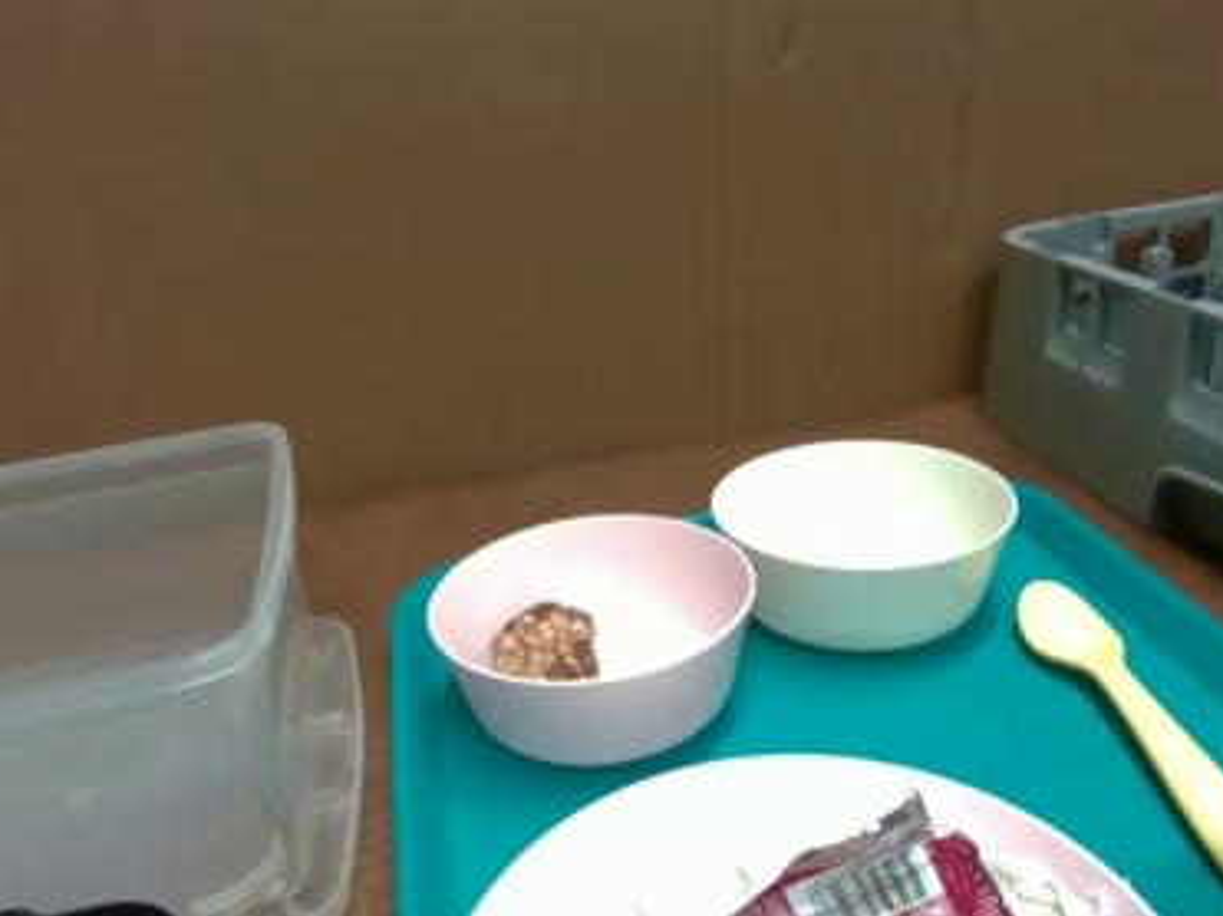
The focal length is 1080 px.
**Question:** how wide would u say the white bowl near column 865, row 522 is
Use inches. Just the number.
**Answer:** 3.7

**Question:** Who's closer to the camera, the yellow spoon near column 1073, row 637 or the white bowl near column 865, row 522?
**Answer:** yellow spoon

**Question:** what depth is the round plate near column 654, row 864 at
Use inches. Just the number.
**Answer:** 12.1

